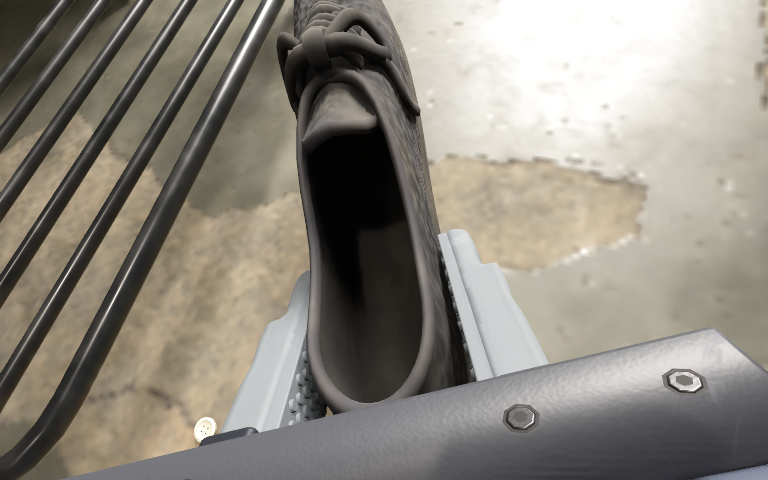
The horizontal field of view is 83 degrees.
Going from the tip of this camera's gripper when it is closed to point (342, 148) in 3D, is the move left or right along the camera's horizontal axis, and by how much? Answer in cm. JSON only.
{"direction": "left", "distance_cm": 2.2}

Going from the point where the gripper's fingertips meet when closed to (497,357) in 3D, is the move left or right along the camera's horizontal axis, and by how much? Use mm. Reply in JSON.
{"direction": "right", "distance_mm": 21}

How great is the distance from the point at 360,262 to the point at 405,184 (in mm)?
56

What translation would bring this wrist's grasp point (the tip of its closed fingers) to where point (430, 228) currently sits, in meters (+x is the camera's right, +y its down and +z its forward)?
(0.014, -0.016, -0.008)

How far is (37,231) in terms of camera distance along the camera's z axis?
258mm

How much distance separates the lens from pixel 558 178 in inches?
10.73

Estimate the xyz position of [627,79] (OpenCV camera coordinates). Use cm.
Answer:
(16.3, -10.8, 29.0)

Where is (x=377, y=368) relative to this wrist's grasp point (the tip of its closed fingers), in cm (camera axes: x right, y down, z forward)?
(-0.4, 3.3, -0.2)

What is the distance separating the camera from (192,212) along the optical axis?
331 mm

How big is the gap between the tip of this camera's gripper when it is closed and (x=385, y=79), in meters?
0.07

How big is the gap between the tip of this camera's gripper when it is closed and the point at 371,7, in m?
0.13

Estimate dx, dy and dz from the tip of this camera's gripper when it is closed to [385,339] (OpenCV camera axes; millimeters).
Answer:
(-1, 24, 2)

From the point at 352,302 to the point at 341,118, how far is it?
73mm

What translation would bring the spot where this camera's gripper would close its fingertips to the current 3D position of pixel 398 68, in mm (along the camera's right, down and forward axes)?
(5, -86, 30)

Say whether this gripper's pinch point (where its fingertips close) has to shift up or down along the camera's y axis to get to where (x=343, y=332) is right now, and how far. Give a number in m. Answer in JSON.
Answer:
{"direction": "down", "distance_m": 0.018}

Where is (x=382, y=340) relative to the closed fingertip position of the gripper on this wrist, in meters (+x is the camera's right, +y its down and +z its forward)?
(-0.002, 0.024, 0.002)

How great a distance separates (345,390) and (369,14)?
161 millimetres

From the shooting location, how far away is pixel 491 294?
0.349 ft

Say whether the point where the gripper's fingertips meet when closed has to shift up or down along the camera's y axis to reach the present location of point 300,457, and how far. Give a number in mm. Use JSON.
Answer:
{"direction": "down", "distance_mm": 19}

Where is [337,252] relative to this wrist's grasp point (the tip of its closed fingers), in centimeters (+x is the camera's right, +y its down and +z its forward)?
(-1.9, -0.8, 0.6)
